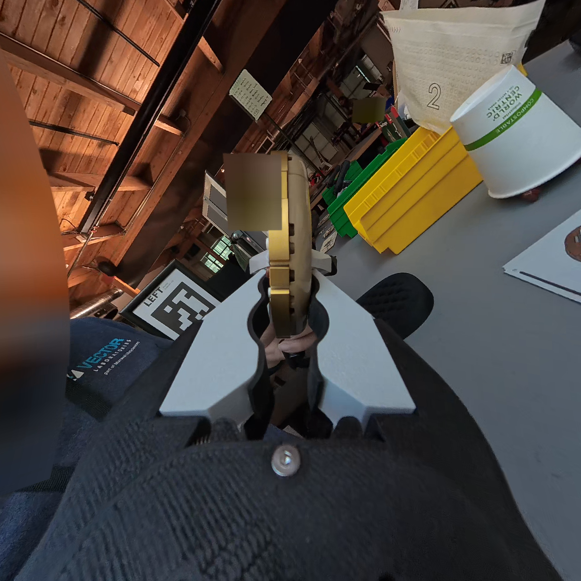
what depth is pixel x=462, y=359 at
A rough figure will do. It's 9in away.
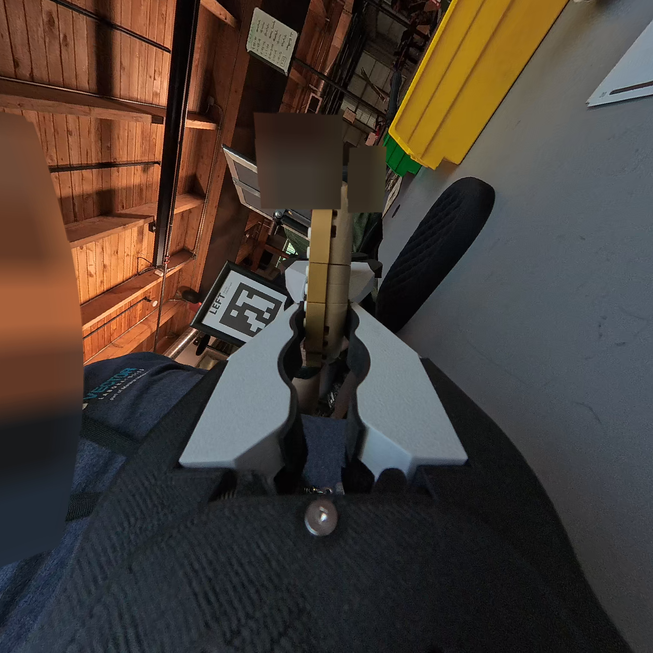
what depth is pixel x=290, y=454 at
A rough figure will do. It's 3in away.
